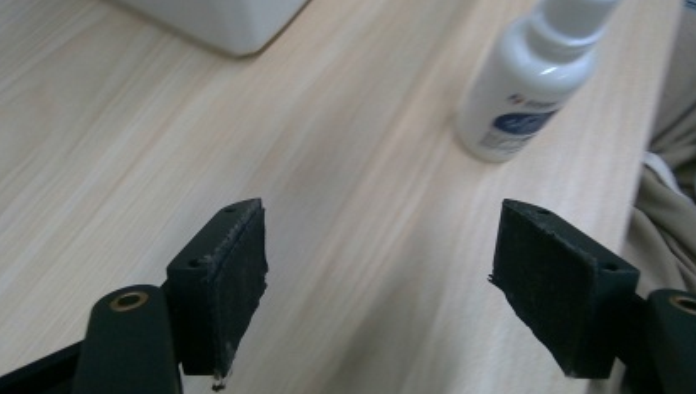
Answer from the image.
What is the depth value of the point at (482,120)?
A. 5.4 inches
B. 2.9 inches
A
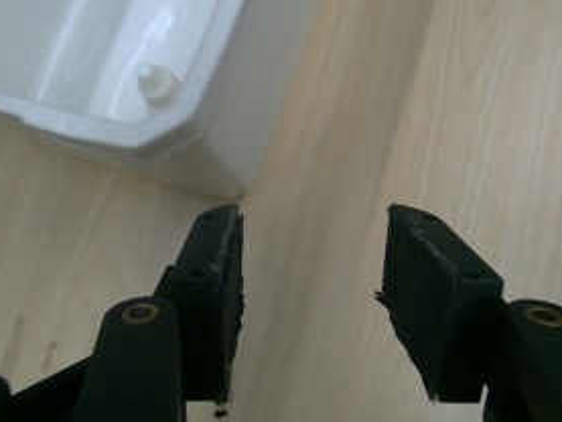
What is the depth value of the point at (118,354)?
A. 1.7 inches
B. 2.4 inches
B
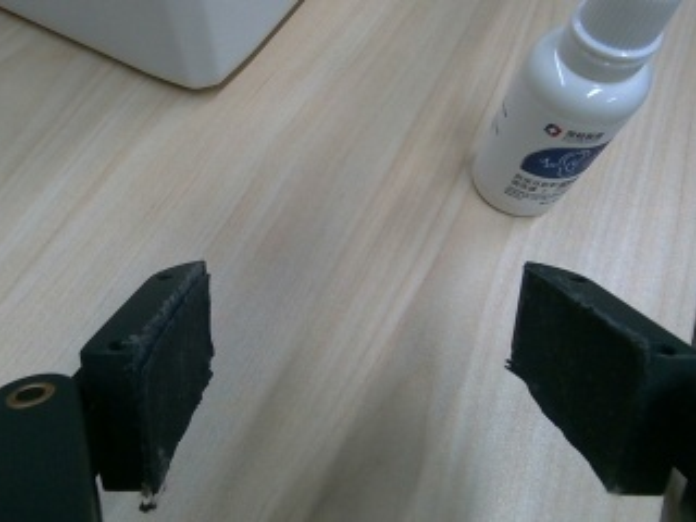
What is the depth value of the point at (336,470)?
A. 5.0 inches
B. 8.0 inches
A
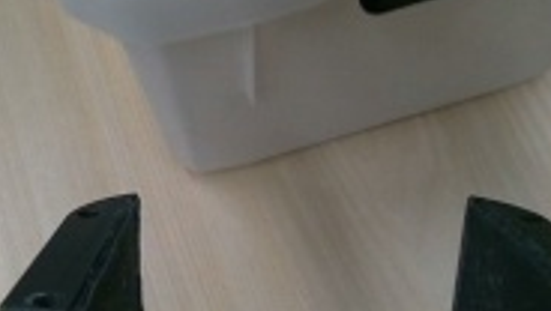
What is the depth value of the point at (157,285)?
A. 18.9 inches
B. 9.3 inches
B
